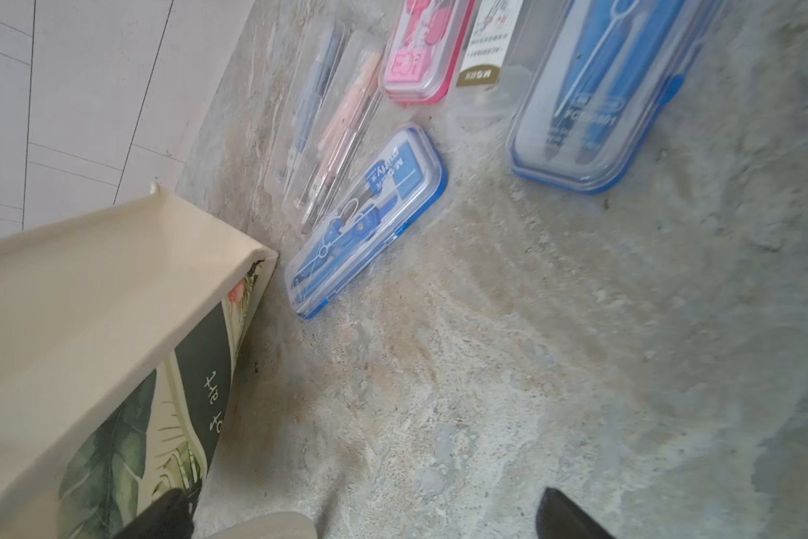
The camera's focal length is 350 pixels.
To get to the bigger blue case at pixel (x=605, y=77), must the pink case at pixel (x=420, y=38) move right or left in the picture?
right
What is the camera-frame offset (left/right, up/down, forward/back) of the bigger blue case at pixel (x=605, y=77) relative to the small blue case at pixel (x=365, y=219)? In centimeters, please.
right: 9.1; up: 3.1; back: 9.7
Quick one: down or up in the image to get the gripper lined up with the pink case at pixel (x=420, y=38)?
up
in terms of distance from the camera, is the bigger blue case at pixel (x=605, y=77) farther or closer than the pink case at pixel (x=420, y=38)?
closer
